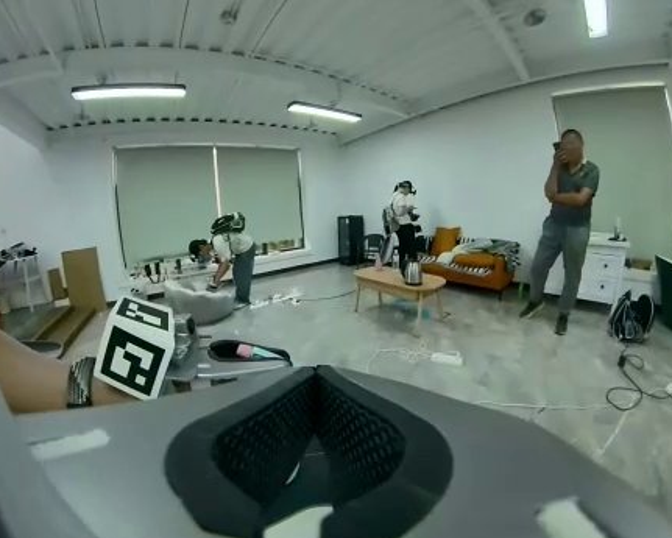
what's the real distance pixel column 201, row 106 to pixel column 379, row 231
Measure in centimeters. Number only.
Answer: 380
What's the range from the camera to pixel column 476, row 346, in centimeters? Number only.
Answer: 179
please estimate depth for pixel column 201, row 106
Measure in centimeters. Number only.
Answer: 269
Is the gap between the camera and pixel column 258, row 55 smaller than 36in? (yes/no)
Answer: no
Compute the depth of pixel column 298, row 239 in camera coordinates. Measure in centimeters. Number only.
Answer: 485
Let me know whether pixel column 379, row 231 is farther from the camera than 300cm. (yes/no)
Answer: yes
